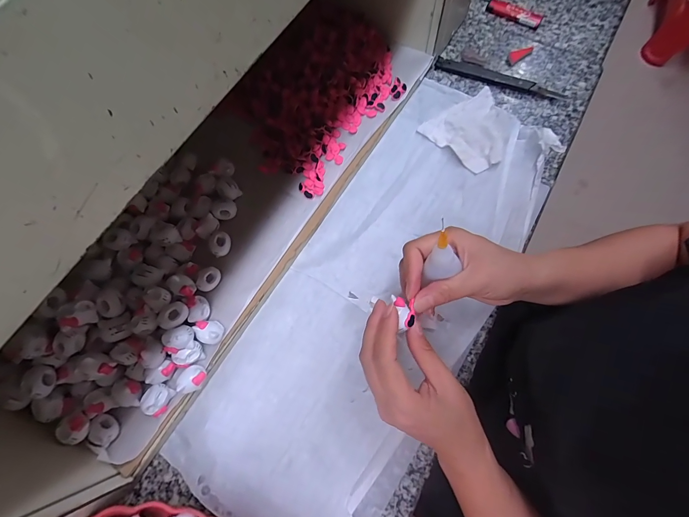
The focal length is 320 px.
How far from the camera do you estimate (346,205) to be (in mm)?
362

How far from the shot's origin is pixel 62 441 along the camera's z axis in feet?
0.848

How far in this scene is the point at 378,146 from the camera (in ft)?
1.272

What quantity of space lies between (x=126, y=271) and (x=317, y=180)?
0.210 metres

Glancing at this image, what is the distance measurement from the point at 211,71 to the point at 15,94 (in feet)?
0.224

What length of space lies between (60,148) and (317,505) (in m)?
0.308

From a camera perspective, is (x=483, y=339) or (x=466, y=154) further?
(x=466, y=154)

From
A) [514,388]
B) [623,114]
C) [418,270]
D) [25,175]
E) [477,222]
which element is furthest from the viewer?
[623,114]

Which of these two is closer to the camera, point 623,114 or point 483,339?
point 483,339

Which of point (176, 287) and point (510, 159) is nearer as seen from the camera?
point (176, 287)

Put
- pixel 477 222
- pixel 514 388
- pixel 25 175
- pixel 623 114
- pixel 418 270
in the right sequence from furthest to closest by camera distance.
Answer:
pixel 623 114 > pixel 477 222 > pixel 514 388 > pixel 418 270 > pixel 25 175

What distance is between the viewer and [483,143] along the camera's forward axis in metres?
0.367

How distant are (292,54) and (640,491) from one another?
477 millimetres

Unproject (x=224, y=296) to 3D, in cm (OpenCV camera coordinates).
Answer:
(-11.9, 3.8, 32.0)

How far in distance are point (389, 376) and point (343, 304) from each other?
121 millimetres

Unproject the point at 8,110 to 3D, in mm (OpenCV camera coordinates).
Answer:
(-92, -40, 88)

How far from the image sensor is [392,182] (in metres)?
0.374

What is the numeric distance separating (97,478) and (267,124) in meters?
0.365

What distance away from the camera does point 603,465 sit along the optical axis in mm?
202

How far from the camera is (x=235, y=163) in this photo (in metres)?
0.365

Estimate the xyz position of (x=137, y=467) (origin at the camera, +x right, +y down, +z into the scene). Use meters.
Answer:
(-0.181, 0.183, 0.282)

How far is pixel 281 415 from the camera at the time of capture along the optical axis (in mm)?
299

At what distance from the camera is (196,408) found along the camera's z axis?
1.000ft
